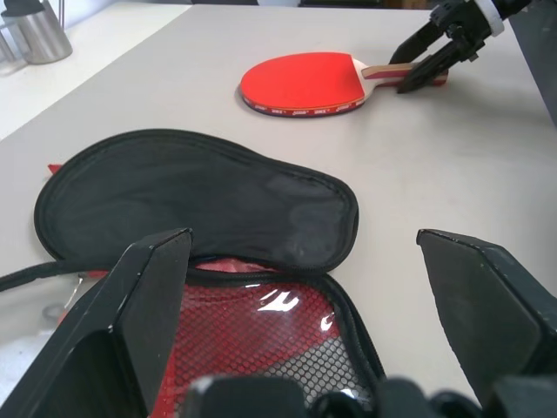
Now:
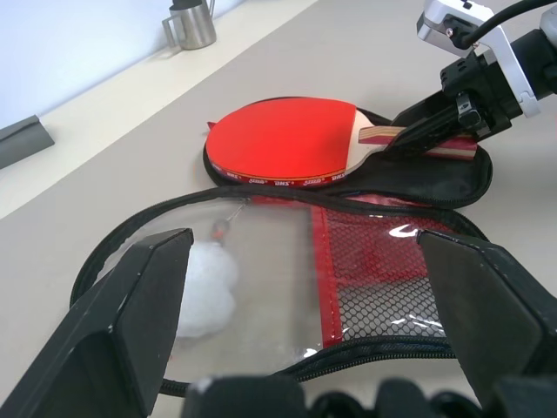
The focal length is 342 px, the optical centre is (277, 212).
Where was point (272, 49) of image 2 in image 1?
[138, 66]
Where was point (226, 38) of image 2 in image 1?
[86, 49]
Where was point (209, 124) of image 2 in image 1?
[50, 167]
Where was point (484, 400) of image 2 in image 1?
on the gripper
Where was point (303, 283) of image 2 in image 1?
hidden
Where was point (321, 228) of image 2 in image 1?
hidden
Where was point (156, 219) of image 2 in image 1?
out of view
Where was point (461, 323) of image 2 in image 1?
on the gripper
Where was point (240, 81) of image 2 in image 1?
[96, 107]
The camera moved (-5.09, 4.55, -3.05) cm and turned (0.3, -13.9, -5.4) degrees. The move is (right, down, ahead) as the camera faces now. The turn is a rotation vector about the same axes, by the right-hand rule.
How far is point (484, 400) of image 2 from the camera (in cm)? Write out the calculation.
Match in image 1: it moves with the camera, so can't triangulate
Depth by eye ≈ 6.8 cm
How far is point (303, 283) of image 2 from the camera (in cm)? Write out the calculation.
Match in image 1: hidden, so can't triangulate
Depth by eye ≈ 23.3 cm
